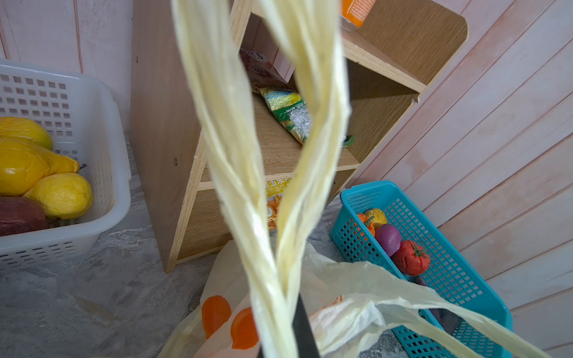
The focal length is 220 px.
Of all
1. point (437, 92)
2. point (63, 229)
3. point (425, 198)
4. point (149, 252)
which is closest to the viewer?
point (63, 229)

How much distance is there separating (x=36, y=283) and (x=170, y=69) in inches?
10.44

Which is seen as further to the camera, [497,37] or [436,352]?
[497,37]

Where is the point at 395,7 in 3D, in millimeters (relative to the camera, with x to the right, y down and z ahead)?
(170, -251, 344)

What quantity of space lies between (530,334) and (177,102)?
2.545 feet

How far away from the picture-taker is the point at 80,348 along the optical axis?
0.738 feet

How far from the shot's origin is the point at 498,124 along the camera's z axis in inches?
18.90

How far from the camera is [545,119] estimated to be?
432 millimetres

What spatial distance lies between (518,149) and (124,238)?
746 mm

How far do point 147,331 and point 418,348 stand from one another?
417 mm

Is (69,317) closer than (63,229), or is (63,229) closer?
(63,229)

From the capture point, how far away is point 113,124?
29.6 centimetres

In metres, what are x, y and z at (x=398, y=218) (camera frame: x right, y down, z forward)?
(0.301, 0.101, 0.589)

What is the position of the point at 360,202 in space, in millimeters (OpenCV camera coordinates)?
(178, 54, 534)

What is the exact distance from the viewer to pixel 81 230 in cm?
20.1

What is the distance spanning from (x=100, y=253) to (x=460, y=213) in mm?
720

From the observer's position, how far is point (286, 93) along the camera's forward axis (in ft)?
1.202

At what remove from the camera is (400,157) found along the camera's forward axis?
24.94 inches

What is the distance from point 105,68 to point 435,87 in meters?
0.709

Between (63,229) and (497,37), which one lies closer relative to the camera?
(63,229)

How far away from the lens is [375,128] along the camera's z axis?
0.384m

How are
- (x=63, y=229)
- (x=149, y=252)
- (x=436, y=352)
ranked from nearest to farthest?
(x=63, y=229) < (x=149, y=252) < (x=436, y=352)

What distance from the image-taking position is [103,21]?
0.331 meters
